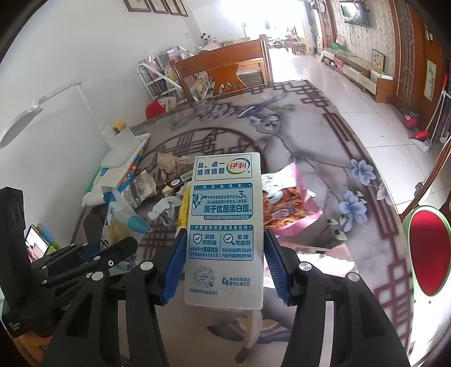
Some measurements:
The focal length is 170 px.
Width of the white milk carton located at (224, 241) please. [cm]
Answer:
4.9 centimeters
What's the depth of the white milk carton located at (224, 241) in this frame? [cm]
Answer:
10.5 centimeters
